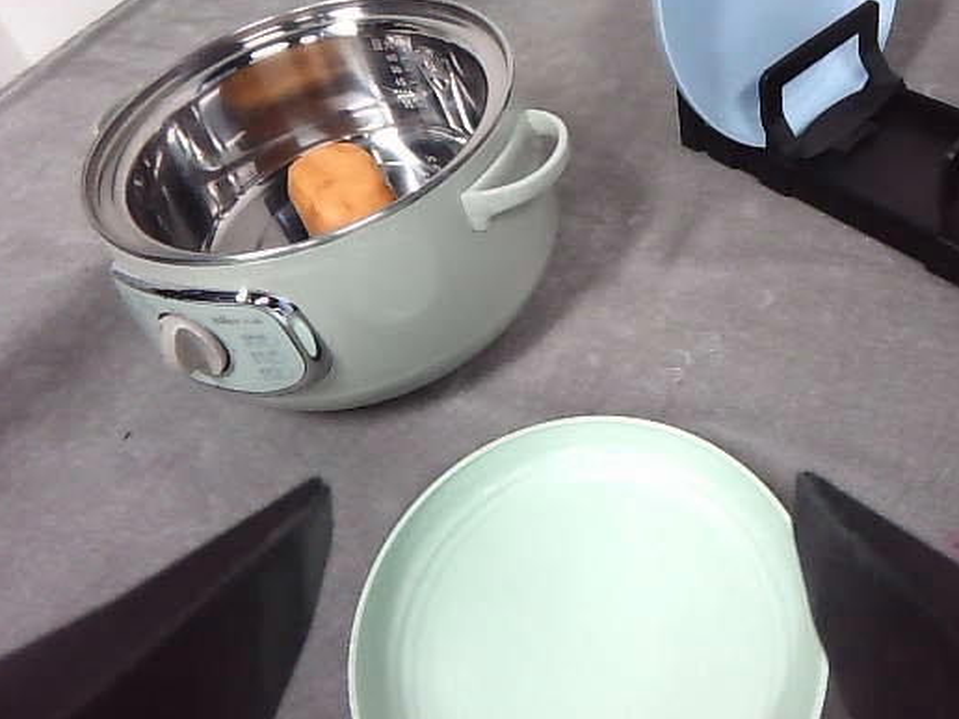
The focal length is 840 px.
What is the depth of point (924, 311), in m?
0.46
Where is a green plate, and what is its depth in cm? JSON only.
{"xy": [590, 593], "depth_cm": 37.8}
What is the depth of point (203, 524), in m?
0.45
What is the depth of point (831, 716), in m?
0.33
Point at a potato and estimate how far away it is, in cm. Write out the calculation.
Location: (339, 188)
Edges: (295, 205), (378, 164)
Size in the image = √((378 − 295)² + (205 − 164)²) = 93 px
Actual size ≈ 5.2 cm
Depth = focal length × actual size / size in the image = 840 × 5.2 / 93 = 47.0 cm
